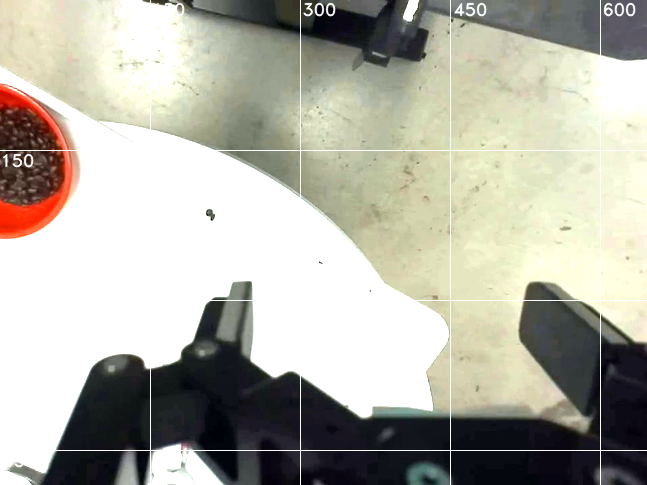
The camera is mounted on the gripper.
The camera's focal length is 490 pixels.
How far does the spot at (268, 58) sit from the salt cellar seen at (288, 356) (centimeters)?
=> I'd say 89.6 centimeters.
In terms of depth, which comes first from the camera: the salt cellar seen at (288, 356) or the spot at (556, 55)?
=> The salt cellar seen at (288, 356), by the look of it.
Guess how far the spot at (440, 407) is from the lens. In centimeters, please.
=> It's 150.5 centimeters away.
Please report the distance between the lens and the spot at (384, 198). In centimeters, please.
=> 131.8 centimeters, roughly.
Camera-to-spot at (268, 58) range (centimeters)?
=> That's 122.1 centimeters.
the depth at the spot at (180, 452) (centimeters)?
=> Roughly 65.8 centimeters from the viewpoint.
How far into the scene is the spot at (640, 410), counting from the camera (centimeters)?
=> Roughly 9.4 centimeters.
